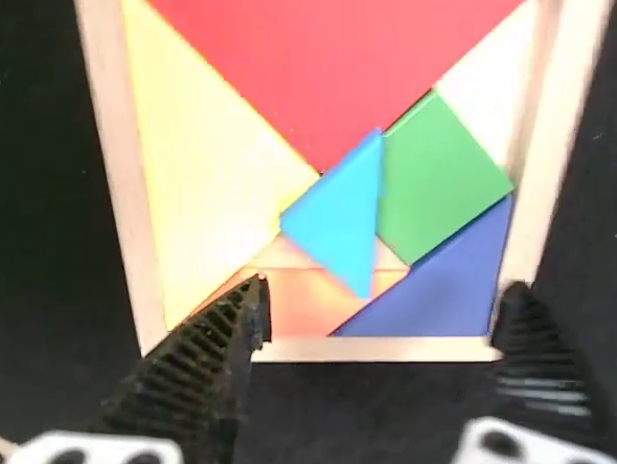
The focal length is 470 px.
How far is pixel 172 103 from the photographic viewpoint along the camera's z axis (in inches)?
4.66

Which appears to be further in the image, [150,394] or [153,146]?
[153,146]

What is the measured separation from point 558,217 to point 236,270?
0.097 meters

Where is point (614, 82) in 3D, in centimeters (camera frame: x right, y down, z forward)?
(8.1, -4.0, 12.6)

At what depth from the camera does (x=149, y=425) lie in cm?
8.1

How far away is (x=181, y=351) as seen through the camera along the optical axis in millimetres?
98

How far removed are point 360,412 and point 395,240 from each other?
0.254 ft

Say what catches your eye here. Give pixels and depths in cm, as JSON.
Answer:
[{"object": "green square", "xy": [440, 180], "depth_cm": 12.8}, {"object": "small light blue triangle", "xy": [339, 216], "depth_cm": 12.4}, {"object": "dark blue triangle", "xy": [438, 292], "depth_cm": 14.8}]

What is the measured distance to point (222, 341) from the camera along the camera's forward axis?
10.2 cm

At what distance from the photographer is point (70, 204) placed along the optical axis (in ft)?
0.443

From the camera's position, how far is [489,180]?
0.422 ft

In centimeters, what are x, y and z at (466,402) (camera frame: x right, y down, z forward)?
(5.8, 6.3, 17.8)

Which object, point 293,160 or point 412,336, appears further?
point 412,336

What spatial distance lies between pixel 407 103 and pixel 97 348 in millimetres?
126

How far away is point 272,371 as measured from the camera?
16.8 cm

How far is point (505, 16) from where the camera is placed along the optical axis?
11.2 cm

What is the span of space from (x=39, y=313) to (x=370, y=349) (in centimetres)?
10.8

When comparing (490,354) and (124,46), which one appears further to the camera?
(490,354)
